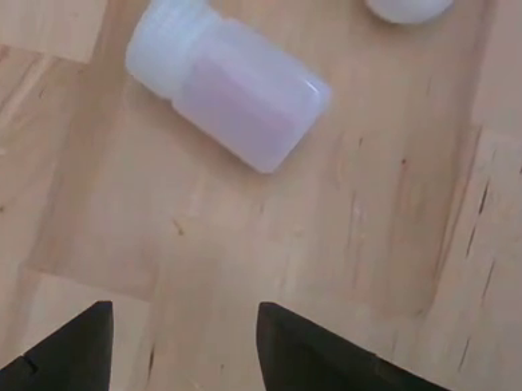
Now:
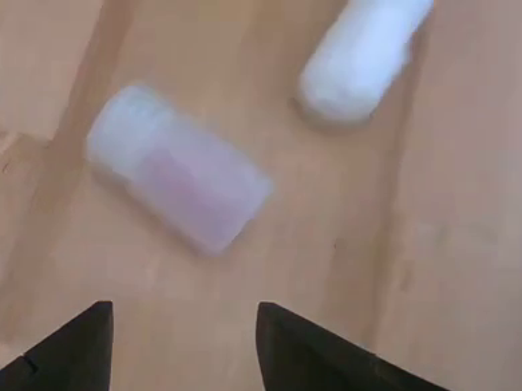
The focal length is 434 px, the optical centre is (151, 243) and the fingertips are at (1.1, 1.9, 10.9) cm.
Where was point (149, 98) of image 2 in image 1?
[191, 3]
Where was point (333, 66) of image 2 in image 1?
out of view
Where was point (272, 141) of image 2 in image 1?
[331, 41]
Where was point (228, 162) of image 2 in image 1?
[280, 70]
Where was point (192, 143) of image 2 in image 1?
[239, 51]
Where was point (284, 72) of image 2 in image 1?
out of view
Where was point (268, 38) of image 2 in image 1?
out of view
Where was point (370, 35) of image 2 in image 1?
out of view
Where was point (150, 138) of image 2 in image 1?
[193, 49]
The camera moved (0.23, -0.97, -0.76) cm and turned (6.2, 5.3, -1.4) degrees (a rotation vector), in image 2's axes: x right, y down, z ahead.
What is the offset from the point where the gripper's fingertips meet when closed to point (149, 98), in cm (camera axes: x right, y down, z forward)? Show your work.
In image 1: (191, 3)
Lens distortion: small
Corrected for the turn = (191, 3) rotated by (-6.2, -5.3, 1.4) degrees = (155, 63)
Parallax in y = 63 - 98 = -35 px
Pixels from centre = 63 - 243 = -180 px
Depth = (focal length * move down - pixels from centre * move ahead) / parallax = (434 * (-0.97) - (-180) * (-0.76)) / (-35) = (-420.98 - 136.8) / (-35) = -557.78 / (-35) = 15.9 cm
Right of the camera = (x - centre x) * depth / focal length = (149 - 151) * 15.9 / 434 = -0.1 cm
Down from the camera = (y - centre y) * depth / focal length = (98 - 243) * 15.9 / 434 = -5.3 cm
Offset = (right, down, depth) - fingertips = (-0.1, -5.3, 15.9) - (1.1, 1.9, 10.9) = (-1.2, -7.2, 5.0) cm
Would closing now pinch that exact spot? no
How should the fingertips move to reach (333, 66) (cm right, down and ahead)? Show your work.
In image 1: out of view, so can't triangulate
Estimated depth: about 16.1 cm
Right of the camera = (x - centre x) * depth / focal length = (333 - 151) * 16.1 / 434 = 6.8 cm
Down from the camera = (y - centre y) * depth / focal length = (66 - 243) * 16.1 / 434 = -6.6 cm
Offset = (right, down, depth) - fingertips = (6.8, -6.6, 16.1) - (1.1, 1.9, 10.9) = (5.7, -8.5, 5.2) cm
Would closing now pinch that exact spot? no
